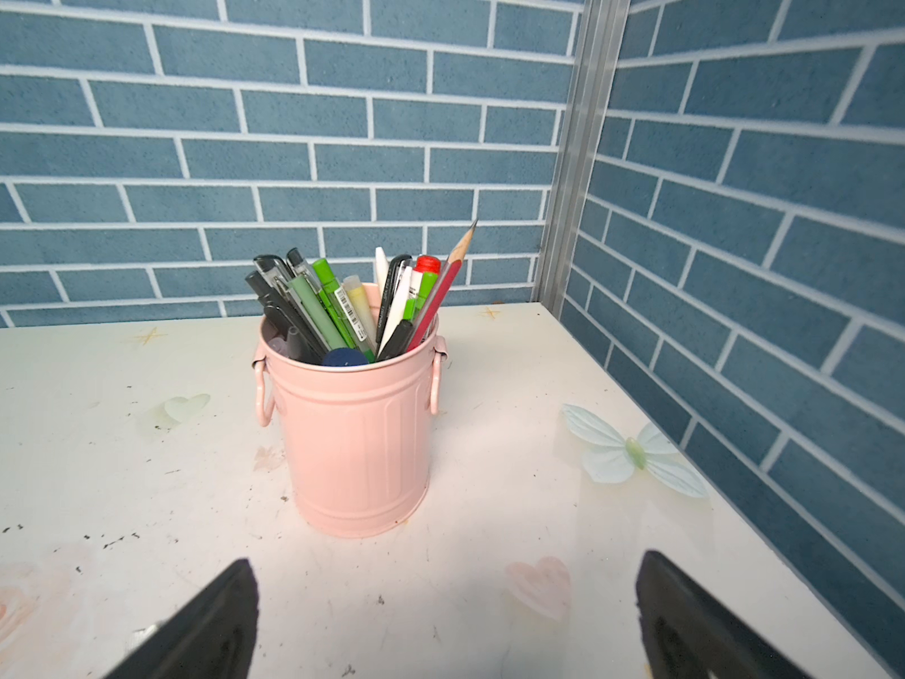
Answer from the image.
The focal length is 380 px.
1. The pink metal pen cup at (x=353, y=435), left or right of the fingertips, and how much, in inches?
Maybe 1.6in left.
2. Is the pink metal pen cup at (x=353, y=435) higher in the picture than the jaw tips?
Yes.
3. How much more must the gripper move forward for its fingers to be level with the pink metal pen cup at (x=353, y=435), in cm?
Roughly 9.2cm.
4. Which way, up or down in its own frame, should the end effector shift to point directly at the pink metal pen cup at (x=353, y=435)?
It's down.
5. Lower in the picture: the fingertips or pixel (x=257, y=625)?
Pixel (x=257, y=625) is lower in the picture.
